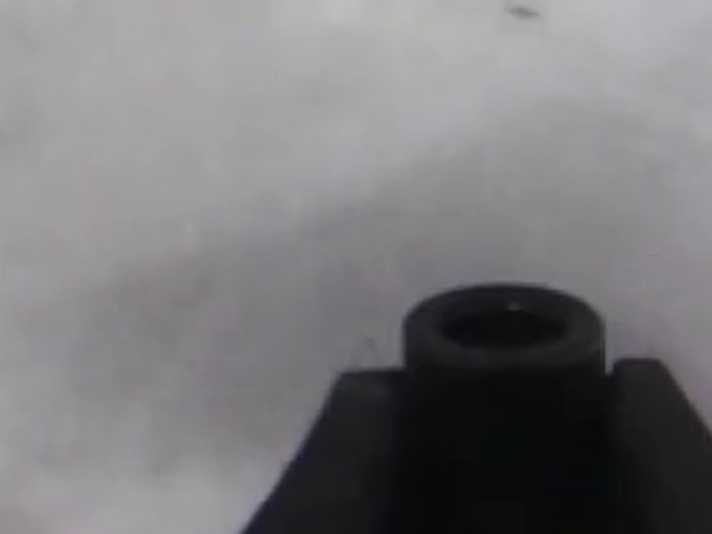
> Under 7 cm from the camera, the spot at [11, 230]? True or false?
false
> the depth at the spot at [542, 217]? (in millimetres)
132
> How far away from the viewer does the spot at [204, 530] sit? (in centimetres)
14
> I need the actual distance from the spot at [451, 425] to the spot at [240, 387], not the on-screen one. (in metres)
0.04
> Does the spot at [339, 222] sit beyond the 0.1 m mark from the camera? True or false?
true
